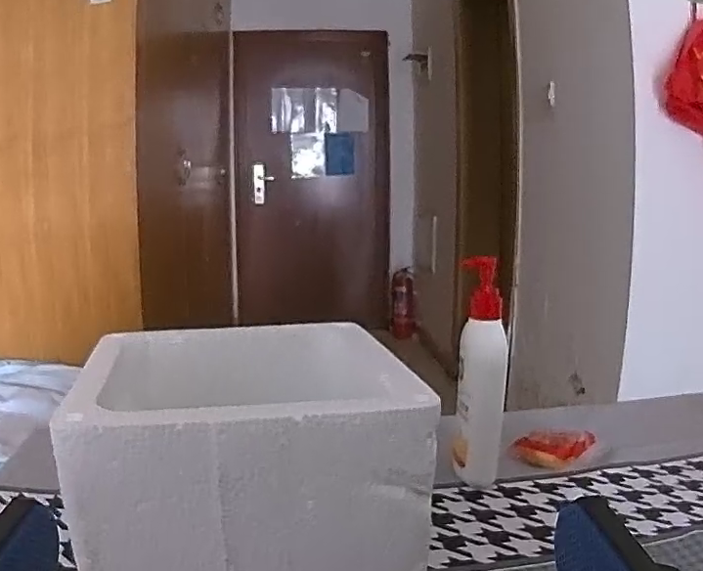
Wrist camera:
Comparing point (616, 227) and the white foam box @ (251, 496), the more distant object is point (616, 227).
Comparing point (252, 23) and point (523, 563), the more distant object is point (252, 23).
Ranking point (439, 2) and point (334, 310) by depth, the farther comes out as point (334, 310).
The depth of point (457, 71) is 2.89 metres.
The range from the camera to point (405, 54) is 3.86 metres.
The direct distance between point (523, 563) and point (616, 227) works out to 1.35 metres.
